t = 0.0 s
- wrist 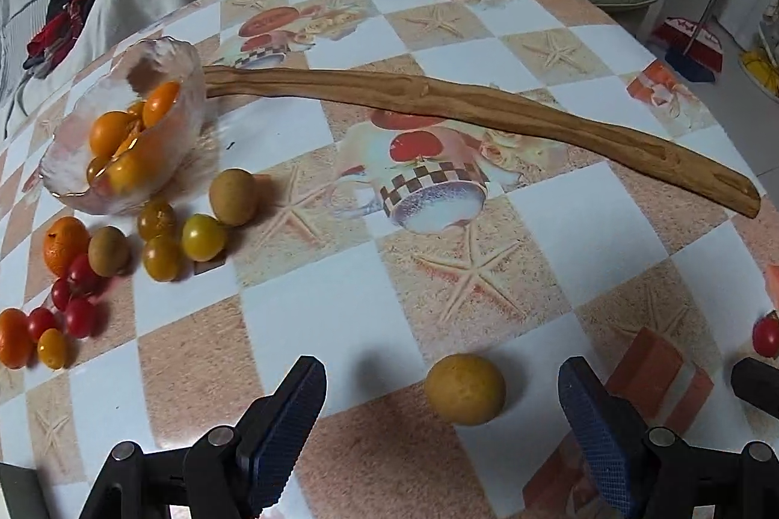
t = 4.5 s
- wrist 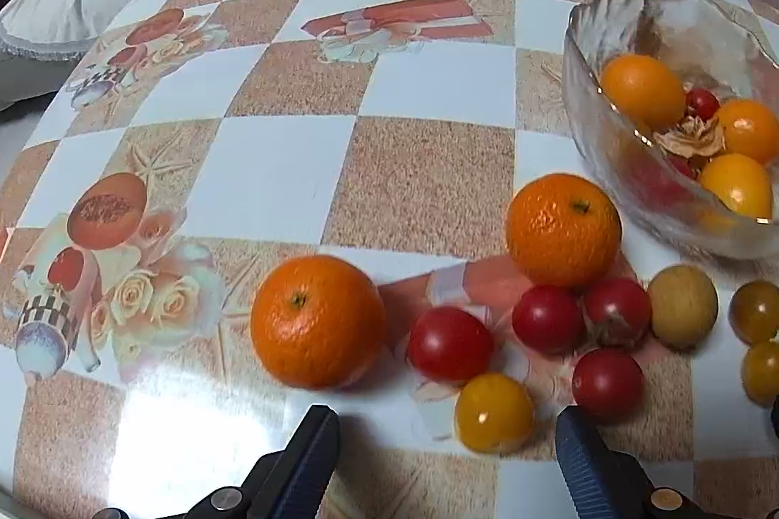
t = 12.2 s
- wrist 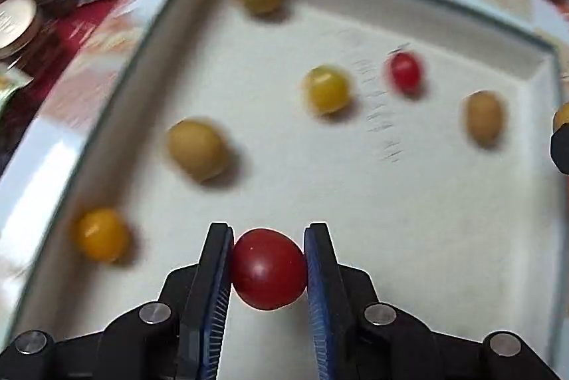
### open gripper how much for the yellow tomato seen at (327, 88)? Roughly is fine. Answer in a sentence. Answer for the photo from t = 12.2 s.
That'd be about 2 cm.

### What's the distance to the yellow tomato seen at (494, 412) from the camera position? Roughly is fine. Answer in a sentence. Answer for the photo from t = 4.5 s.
Its depth is about 11 cm.

